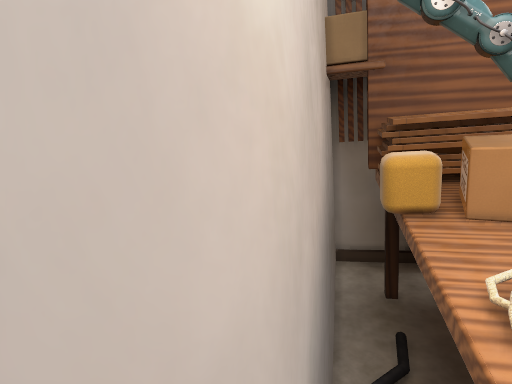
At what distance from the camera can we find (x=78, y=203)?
8.2cm

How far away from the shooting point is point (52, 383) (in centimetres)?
7.4

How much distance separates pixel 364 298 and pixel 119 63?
2.114 m

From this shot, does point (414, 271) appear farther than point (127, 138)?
Yes

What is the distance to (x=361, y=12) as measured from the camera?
158.7cm

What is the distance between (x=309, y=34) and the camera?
0.749 metres

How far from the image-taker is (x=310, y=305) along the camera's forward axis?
614 mm

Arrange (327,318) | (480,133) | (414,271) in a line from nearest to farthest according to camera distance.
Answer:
1. (327,318)
2. (480,133)
3. (414,271)

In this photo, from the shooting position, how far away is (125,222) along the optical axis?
0.100 meters

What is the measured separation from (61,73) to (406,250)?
8.493 ft

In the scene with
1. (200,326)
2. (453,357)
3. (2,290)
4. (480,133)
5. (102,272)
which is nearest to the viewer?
(2,290)

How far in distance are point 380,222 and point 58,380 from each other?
2473 mm

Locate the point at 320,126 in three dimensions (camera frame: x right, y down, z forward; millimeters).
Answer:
(209, -212, 1058)

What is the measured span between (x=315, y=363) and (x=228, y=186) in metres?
0.623

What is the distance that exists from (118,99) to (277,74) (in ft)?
0.912

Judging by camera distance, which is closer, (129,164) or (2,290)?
(2,290)

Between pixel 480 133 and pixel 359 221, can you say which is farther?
pixel 359 221

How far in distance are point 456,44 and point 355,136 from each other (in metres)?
0.834

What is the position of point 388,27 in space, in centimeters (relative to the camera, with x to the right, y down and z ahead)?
(62.9, -78.1, 155.0)

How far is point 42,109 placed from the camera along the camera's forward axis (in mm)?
73

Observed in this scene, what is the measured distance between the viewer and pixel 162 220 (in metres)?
0.120

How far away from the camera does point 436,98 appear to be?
5.175ft

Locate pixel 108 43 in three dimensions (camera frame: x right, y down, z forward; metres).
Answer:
(-0.043, -0.043, 0.095)
